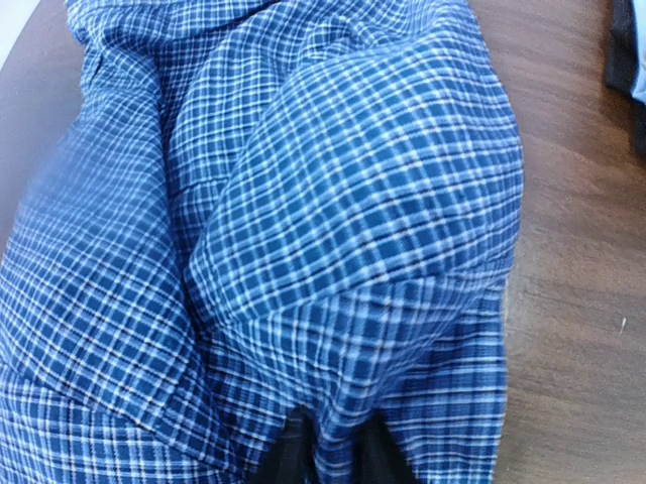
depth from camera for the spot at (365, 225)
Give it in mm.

83 mm

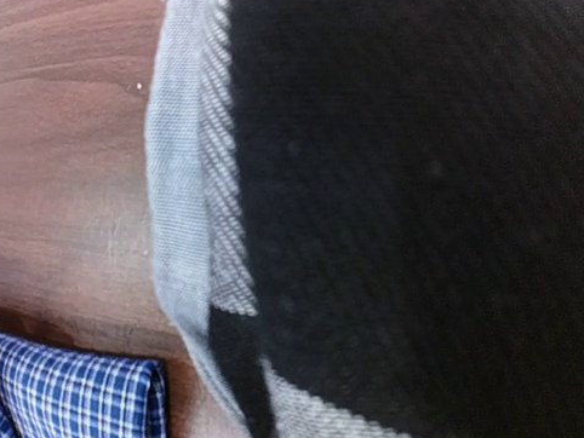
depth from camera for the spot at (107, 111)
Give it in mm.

135 mm

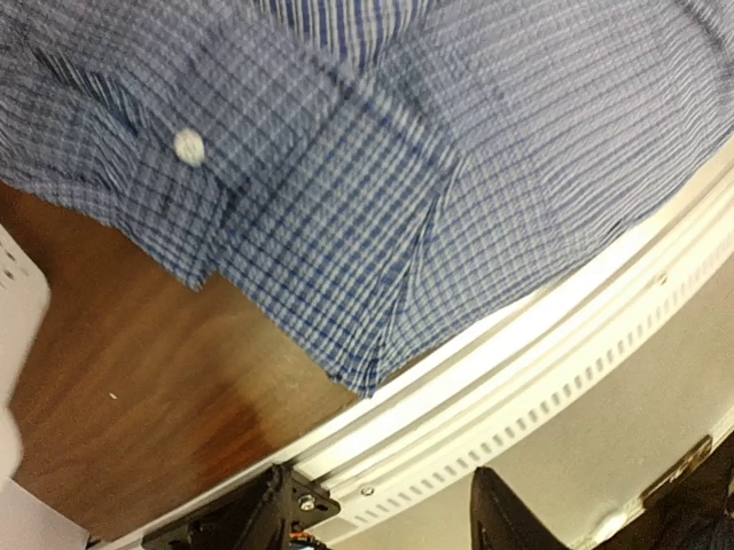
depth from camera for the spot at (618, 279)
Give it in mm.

228 mm

